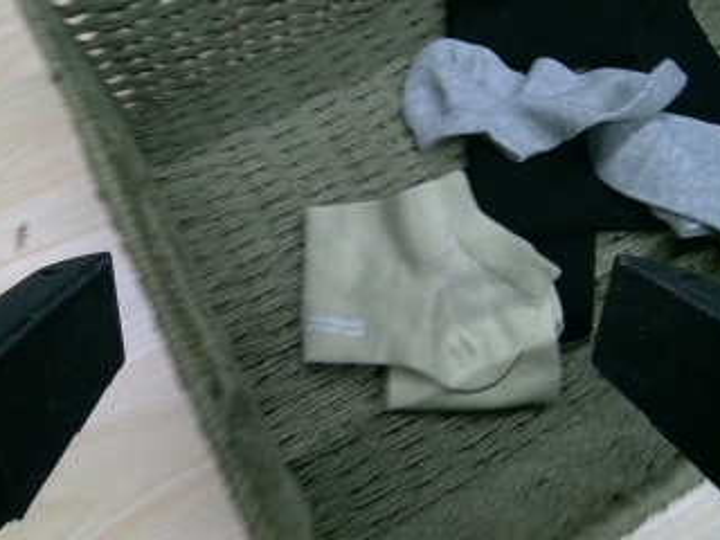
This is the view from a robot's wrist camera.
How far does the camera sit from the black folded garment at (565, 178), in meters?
0.261
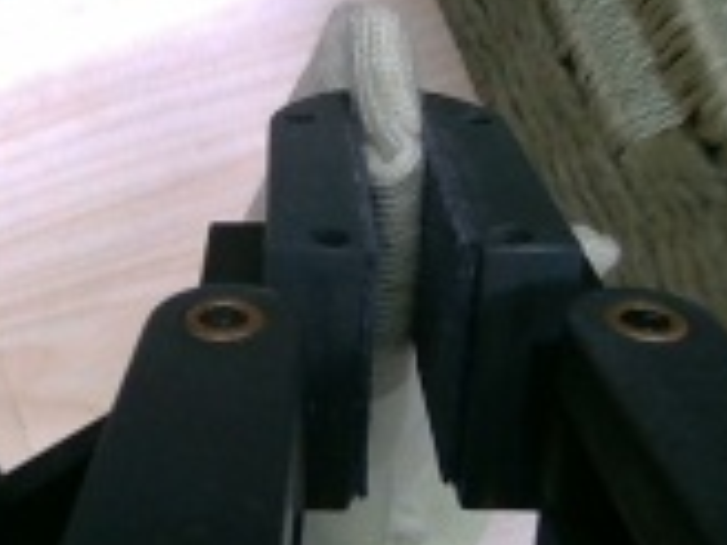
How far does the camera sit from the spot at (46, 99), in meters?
0.264
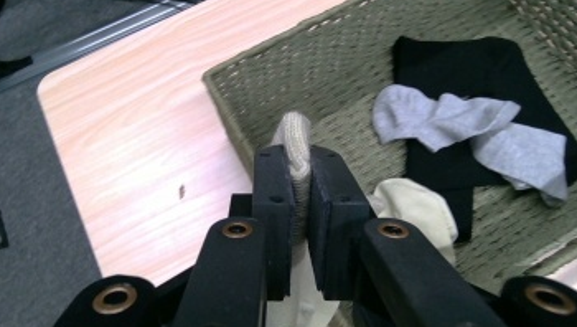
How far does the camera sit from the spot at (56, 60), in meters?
1.207
